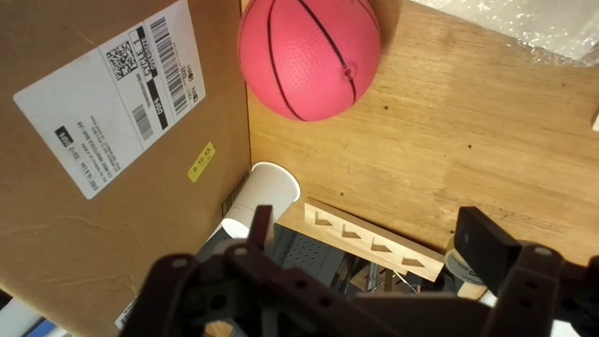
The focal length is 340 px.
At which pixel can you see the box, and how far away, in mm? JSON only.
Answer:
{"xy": [140, 186], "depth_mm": 321}

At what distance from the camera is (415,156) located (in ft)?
1.280

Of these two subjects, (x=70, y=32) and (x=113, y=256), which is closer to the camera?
(x=70, y=32)

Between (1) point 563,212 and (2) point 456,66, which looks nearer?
(2) point 456,66

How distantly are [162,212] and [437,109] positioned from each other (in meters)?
0.305

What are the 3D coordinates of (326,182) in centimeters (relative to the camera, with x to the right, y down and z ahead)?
(3.6, 1.8, 49.9)

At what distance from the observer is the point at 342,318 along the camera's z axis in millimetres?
78

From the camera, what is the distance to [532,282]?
9.3cm

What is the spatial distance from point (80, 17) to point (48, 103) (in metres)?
0.056

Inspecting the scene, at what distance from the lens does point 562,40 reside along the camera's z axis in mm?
239

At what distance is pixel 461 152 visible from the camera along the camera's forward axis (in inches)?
14.15

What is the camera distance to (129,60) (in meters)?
0.255

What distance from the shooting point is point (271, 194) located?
506mm

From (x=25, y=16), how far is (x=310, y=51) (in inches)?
6.54

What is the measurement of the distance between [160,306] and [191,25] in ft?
0.899

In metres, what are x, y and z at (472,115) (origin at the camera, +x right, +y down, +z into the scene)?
(0.162, -0.052, 0.326)

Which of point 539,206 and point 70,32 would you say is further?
point 539,206

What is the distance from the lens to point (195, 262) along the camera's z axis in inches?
4.30
